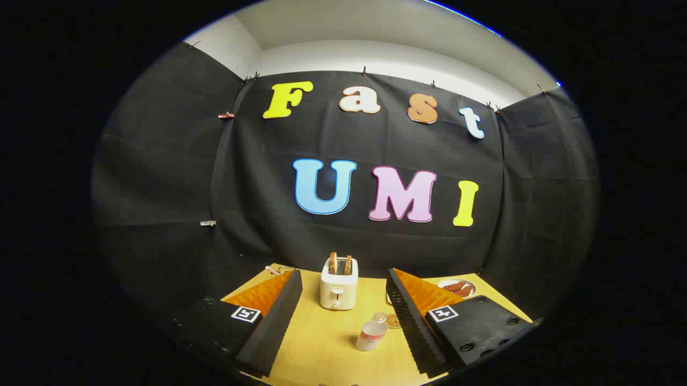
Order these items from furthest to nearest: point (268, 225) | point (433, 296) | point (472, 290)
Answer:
point (268, 225)
point (472, 290)
point (433, 296)

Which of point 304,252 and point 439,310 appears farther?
point 304,252

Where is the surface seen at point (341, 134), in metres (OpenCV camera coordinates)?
(-0.031, -0.377, 0.828)

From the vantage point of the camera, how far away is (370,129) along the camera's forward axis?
0.831 metres

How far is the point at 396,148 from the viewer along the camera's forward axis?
2.742 ft

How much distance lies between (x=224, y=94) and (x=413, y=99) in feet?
3.629

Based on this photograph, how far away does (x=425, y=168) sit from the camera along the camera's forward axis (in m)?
0.840

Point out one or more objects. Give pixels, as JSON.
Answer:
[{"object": "pale wooden table", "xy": [322, 343]}, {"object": "plain white wall", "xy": [375, 53]}]

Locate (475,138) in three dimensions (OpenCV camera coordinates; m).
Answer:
(0.825, -0.460, 0.840)

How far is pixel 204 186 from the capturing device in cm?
66.9

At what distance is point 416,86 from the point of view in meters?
0.826

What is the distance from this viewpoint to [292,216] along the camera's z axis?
821mm

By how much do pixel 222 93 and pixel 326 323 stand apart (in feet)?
4.243

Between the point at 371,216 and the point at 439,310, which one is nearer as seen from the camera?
the point at 439,310

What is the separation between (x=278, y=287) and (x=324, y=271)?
1.528 ft

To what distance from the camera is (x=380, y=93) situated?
0.824 metres

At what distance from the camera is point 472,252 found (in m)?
0.853

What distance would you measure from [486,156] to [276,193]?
1.288m
